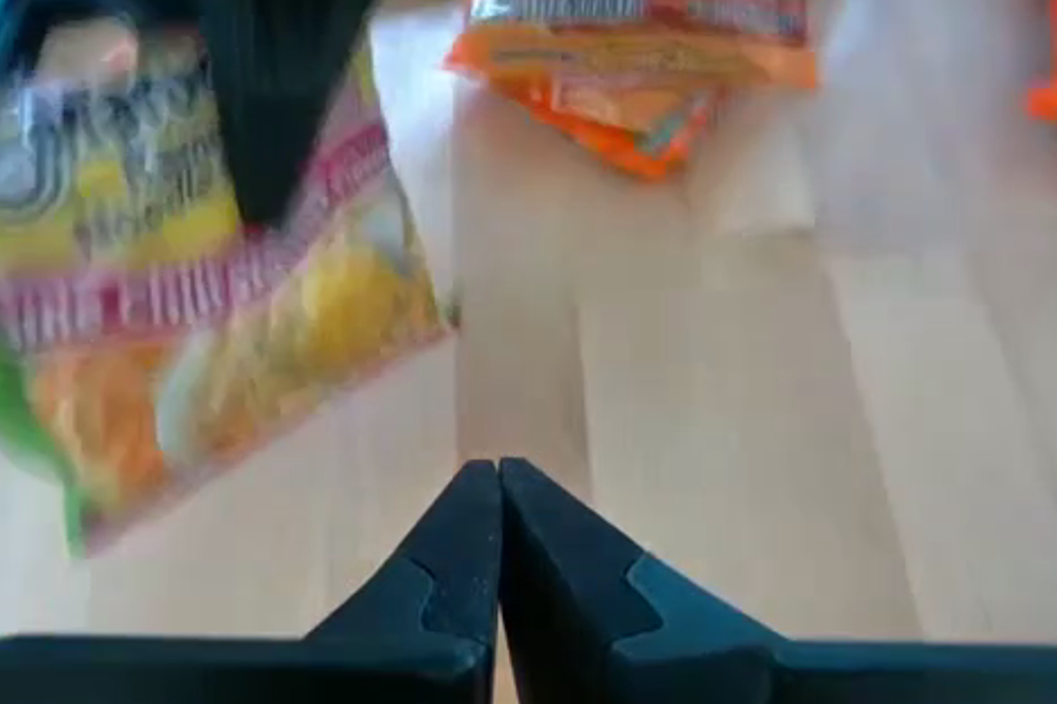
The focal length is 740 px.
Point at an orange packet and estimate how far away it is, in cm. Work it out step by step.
Location: (680, 14)
Endpoints: (467, 15), (806, 15)
Size in the image = 806 − 467 = 339 px
Real size ≈ 12.1 cm
Depth = focal length × real size / size in the image = 740 × 12.1 / 339 = 26.4 cm
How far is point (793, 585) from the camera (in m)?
0.226
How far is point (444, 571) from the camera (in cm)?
7.0
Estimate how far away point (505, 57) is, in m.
0.287
